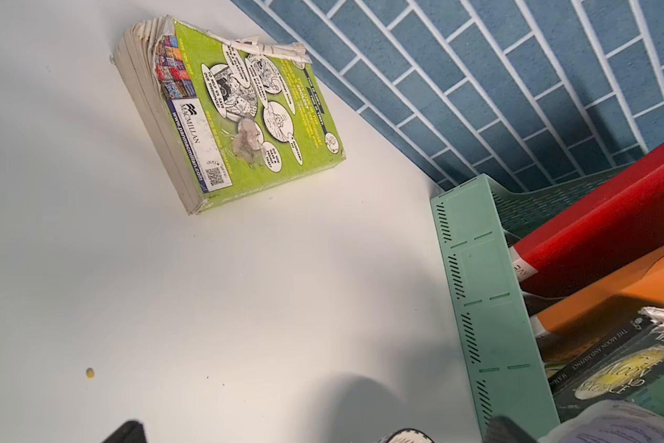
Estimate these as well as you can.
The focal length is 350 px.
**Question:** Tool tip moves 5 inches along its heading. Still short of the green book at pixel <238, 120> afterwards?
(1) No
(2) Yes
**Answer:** (2)

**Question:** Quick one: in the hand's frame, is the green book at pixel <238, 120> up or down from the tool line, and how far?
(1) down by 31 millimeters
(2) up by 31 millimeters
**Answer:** (2)

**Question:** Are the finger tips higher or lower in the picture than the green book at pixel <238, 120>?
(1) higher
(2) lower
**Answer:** (2)

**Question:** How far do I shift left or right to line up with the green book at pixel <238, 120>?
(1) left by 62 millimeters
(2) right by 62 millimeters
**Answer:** (1)

